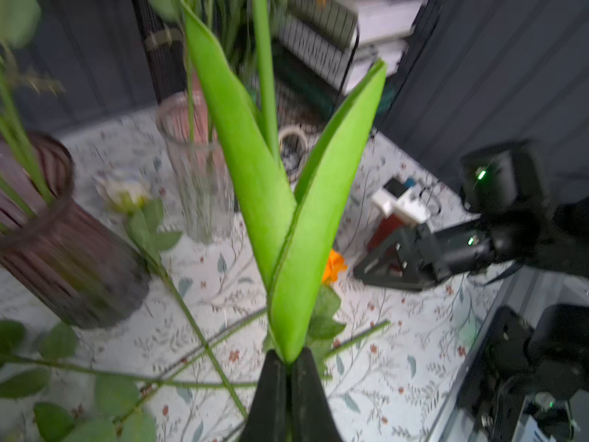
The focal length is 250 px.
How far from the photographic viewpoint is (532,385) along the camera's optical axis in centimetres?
32.9

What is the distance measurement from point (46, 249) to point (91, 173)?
0.965ft

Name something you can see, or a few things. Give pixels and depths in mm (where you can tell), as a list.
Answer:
- clear vase (196, 173)
- orange tulip (275, 237): 70 mm

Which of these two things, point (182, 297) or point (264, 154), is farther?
point (182, 297)

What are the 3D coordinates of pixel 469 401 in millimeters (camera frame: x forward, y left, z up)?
(349, -239, -231)

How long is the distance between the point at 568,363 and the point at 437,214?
0.296m

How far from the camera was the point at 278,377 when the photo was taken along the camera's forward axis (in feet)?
0.255

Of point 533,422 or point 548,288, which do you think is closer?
point 533,422

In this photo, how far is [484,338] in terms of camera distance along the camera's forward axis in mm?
410

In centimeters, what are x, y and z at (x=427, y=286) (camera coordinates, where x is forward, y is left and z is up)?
(27.5, -14.4, -6.6)

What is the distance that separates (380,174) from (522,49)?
11.07 inches

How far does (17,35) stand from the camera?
0.514 feet

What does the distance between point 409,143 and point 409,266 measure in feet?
1.422

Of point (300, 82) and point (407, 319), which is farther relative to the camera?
point (300, 82)

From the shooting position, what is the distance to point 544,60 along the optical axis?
40.5cm

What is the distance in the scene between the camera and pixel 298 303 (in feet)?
0.244

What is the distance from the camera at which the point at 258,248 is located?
72 millimetres

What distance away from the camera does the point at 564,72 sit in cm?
39.7
